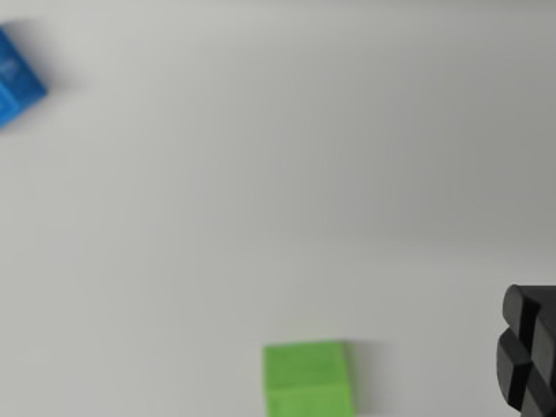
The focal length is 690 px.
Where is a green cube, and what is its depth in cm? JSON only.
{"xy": [308, 394], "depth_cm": 43.2}
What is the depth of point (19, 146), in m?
0.455
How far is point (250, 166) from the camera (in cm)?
45.2
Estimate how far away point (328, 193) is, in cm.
45.4
